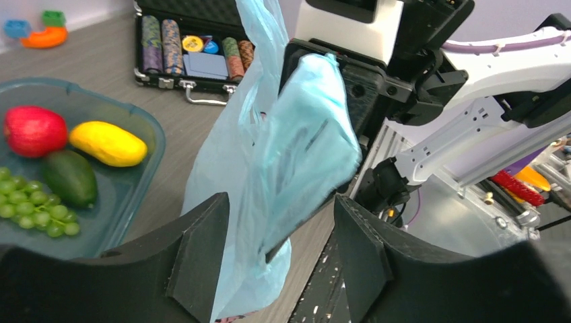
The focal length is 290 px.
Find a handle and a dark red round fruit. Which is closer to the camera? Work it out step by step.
Handle: at (187, 84), depth ≈ 62.6 cm
Dark red round fruit: at (34, 126), depth ≈ 41.5 cm
Comparison: 41.5 < 62.6
Answer: dark red round fruit
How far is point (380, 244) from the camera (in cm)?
8.0
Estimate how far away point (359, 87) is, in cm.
16.0
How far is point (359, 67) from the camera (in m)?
0.16
